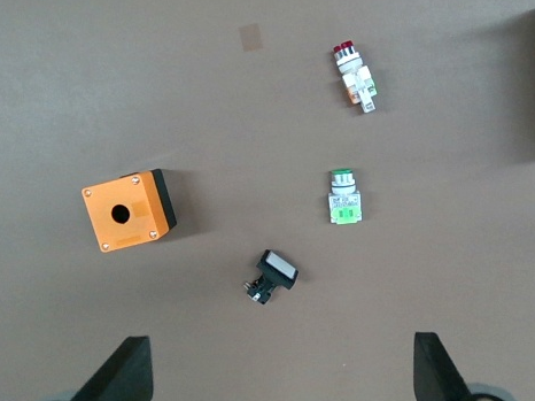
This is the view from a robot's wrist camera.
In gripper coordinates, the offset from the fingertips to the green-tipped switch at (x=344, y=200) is 4.7 cm right, 0.1 cm up and 36.6 cm forward.
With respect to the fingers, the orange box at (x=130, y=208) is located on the left.
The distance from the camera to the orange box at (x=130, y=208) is 49.6 cm.
